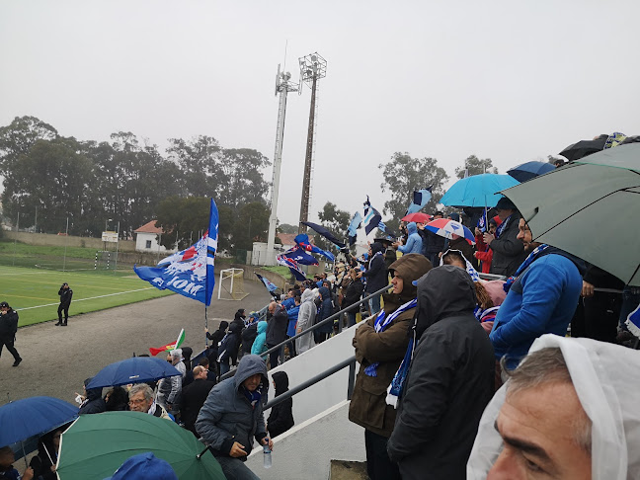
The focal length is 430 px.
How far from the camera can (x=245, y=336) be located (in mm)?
9930

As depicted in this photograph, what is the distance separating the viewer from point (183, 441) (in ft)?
9.08

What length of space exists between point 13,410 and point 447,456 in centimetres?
369

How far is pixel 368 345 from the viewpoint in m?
2.87

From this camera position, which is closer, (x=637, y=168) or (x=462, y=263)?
(x=637, y=168)

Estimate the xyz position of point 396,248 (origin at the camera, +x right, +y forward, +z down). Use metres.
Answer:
(1.42, 8.00, 0.16)

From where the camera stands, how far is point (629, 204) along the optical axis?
2.15m

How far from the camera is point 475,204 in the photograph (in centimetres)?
532

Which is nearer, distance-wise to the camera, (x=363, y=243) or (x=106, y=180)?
(x=363, y=243)

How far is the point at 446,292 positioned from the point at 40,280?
35.5 metres

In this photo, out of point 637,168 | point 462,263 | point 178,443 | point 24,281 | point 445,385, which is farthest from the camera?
point 24,281

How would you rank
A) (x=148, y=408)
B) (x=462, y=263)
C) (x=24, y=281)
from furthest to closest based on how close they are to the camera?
(x=24, y=281)
(x=148, y=408)
(x=462, y=263)

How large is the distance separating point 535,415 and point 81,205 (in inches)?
3085

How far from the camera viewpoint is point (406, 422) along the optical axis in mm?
2111

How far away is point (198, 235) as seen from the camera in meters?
58.5

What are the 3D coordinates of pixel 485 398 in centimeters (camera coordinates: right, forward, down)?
(83, 217, 80)

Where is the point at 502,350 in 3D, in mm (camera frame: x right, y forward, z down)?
(1113, 2637, 673)

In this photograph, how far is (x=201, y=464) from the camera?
2697 mm

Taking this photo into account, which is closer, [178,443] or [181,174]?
[178,443]

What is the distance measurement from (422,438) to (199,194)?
8064 centimetres

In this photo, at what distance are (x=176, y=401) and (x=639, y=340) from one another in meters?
5.13

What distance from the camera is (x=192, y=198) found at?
59500mm

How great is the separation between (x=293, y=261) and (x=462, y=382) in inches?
527
